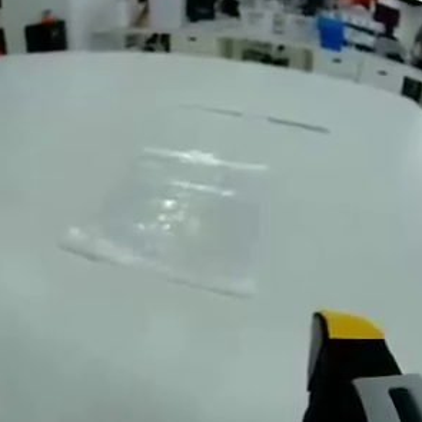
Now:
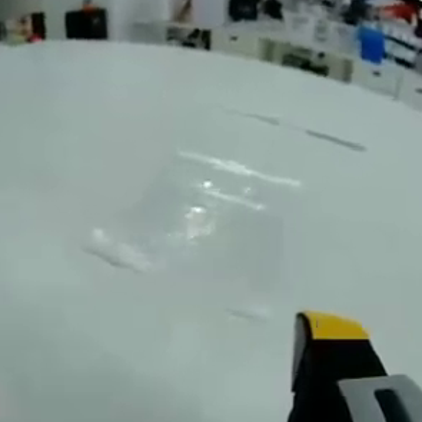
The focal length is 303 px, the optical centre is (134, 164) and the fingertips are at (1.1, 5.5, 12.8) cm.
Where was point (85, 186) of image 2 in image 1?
[56, 189]
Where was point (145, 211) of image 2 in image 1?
[117, 207]
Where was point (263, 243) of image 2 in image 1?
[237, 227]
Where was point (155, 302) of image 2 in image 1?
[136, 291]
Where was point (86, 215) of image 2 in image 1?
[60, 216]
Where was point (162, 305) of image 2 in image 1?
[144, 294]
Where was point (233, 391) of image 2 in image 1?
[227, 373]
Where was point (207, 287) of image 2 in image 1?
[187, 273]
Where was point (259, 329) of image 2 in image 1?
[243, 310]
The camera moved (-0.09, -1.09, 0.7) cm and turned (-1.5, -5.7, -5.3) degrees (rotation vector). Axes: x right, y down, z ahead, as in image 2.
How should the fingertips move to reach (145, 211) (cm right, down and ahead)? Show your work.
Match in image 1: (117, 207)
Lens distortion: small
With the camera's turn undone = (117, 207) rotated by (1.5, 5.7, 5.3) degrees = (144, 199)
Parallax in y = 199 − 211 = -12 px
Pixels from centre = 199 − 164 = 35 px
Depth = (focal length × move down − pixels from centre × move ahead) ÷ parallax = (303 × (-1.09) − 35 × 0.7) ÷ (-12) = (-330.27 − 24.5) ÷ (-12) = -354.77 ÷ (-12) = 29.6 cm
Right of the camera = (x − centre x) × depth ÷ focal length = (145 − 134) × 29.6 ÷ 303 = 1.1 cm
Down from the camera = (y − centre y) × depth ÷ focal length = (211 − 164) × 29.6 ÷ 303 = 4.6 cm
From the fingertips = (right, down, depth) − fingertips = (1.1, 4.6, 29.6) − (1.1, 5.5, 12.8) = (0.0, -0.9, 16.8) cm
Between the fingers? no
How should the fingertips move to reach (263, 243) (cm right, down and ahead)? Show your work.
Match in image 1: (237, 227)
Lens distortion: too large to triangulate
Depth by eye ≈ 25.6 cm
Right of the camera ≈ 12.0 cm
Down from the camera ≈ 7.3 cm
From the fingertips = (right, down, depth) − fingertips = (12.0, 7.3, 25.6) − (1.1, 5.5, 12.8) = (10.9, 1.8, 12.8) cm
Between the fingers? no
